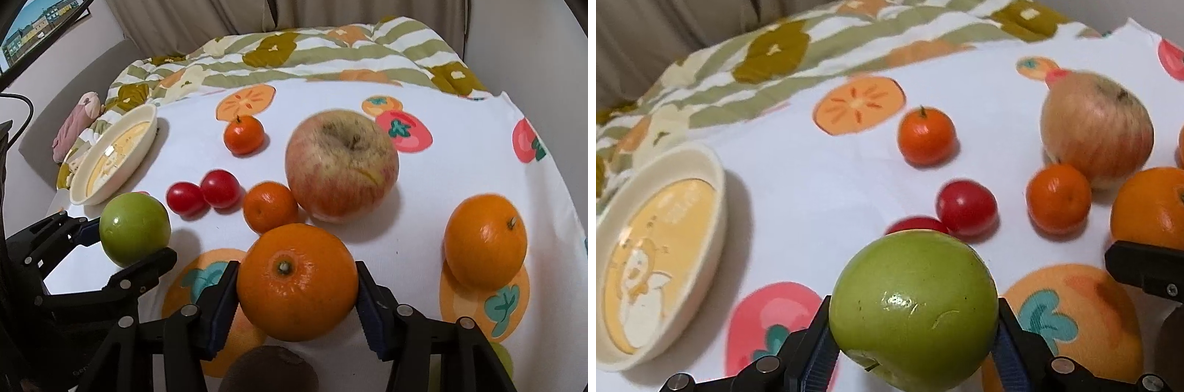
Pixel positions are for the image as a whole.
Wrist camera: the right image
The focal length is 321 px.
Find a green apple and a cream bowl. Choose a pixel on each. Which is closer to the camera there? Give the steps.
Green apple: at (914, 312), depth ≈ 8.1 cm
Cream bowl: at (653, 257), depth ≈ 19.5 cm
Compare the depths: 8.1 < 19.5
Answer: green apple
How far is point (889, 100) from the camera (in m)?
0.26
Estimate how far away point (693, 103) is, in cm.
68.2
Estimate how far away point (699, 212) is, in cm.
21.1
